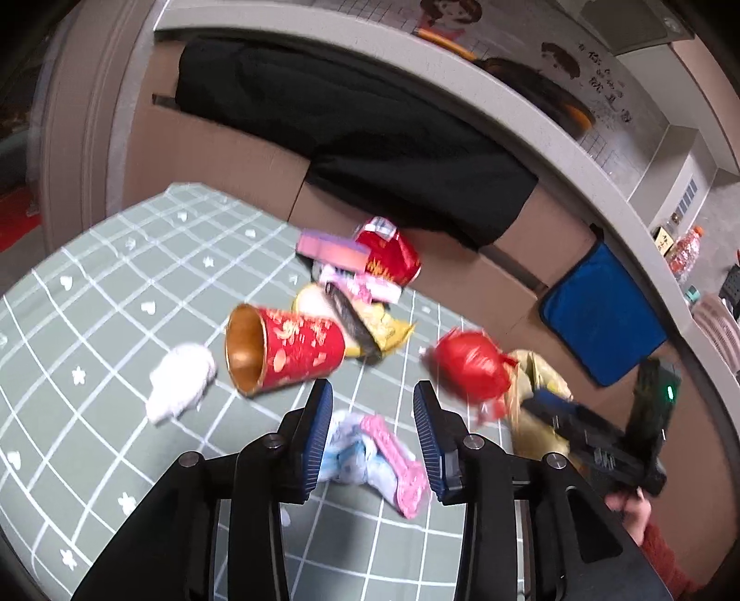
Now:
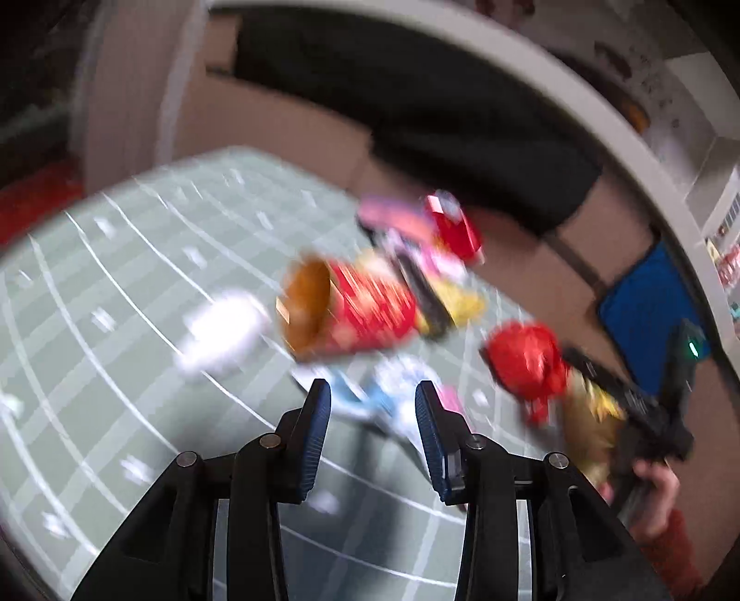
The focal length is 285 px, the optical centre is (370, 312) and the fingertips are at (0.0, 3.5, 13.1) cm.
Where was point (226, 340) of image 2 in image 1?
[182, 383]
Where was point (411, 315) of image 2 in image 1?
[345, 347]
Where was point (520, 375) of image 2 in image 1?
[471, 380]
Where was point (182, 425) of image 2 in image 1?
[153, 460]
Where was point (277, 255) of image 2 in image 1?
[225, 299]
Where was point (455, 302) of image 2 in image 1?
[386, 331]
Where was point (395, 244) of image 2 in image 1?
[330, 280]
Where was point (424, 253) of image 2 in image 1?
[358, 284]
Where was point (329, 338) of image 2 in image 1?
[271, 376]
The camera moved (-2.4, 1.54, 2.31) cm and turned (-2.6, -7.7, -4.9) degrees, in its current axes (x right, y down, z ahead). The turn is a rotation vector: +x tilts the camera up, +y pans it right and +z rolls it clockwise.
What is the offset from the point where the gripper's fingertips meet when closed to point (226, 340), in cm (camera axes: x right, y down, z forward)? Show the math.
Match in image 1: (182, 383)
Lens distortion: too large to triangulate
Estimated depth ≈ 17.2 cm
Right of the camera ≈ -9.6 cm
Down from the camera ≈ 1.9 cm
Offset = (right, down, depth) - fingertips = (-9.6, 1.9, 17.2) - (0.0, 3.5, 13.1) = (-9.6, -1.6, 4.1) cm
Would closing now pinch that exact spot? no
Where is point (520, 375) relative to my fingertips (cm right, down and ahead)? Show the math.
Match in image 1: (471, 380)
Lens distortion: too large to triangulate
Estimated depth ≈ 24.9 cm
Right of the camera ≈ 14.8 cm
Down from the camera ≈ 6.2 cm
Offset = (right, down, depth) - fingertips = (14.8, 6.2, 24.9) - (0.0, 3.5, 13.1) = (14.8, 2.7, 11.8) cm
Would closing now pinch that exact spot? no
